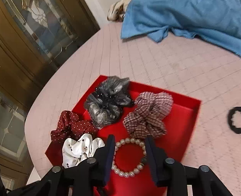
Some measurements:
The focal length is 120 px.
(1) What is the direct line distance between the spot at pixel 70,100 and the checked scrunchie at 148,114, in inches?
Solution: 10 inches
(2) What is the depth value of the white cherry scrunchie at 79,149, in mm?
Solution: 167 millimetres
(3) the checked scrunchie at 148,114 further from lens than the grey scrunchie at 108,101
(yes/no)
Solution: no
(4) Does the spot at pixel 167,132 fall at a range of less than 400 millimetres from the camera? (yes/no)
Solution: yes
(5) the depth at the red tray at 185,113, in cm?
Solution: 19 centimetres
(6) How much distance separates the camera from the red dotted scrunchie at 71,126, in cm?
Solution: 22 centimetres
